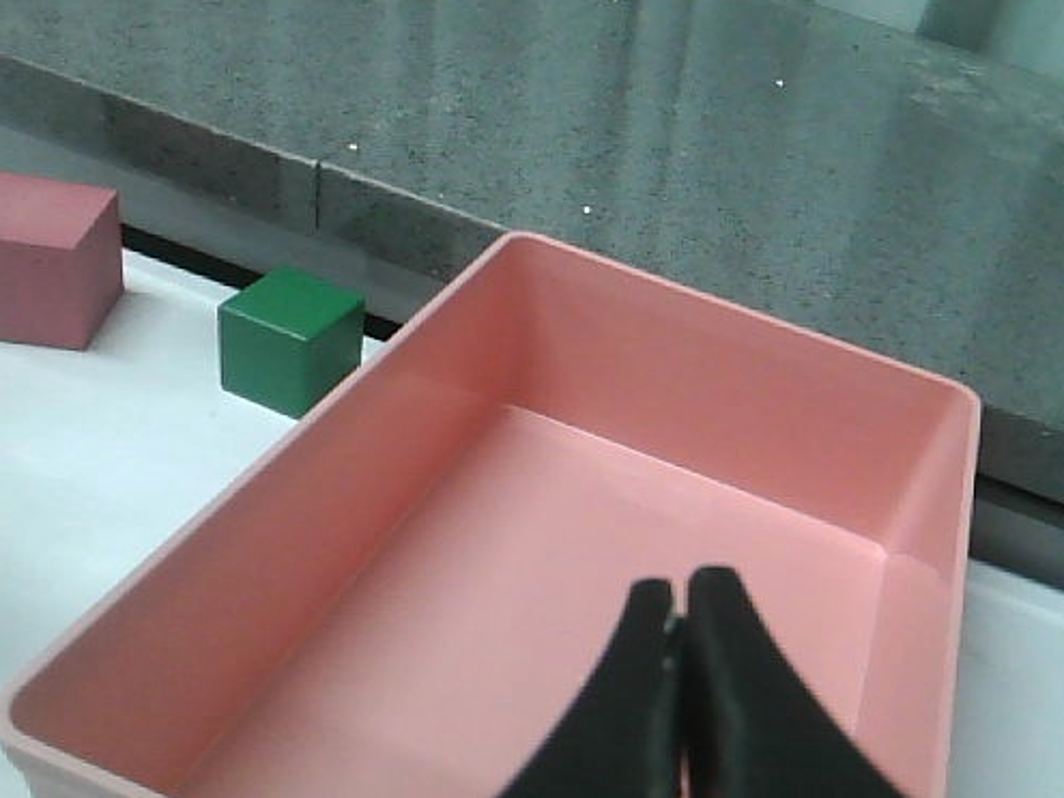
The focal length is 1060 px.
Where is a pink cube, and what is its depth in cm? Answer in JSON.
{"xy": [61, 282], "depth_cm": 50.8}
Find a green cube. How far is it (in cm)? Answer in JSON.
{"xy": [293, 325], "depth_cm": 50.5}
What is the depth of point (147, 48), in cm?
60.4
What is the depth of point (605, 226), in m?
0.560
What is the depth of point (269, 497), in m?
0.359
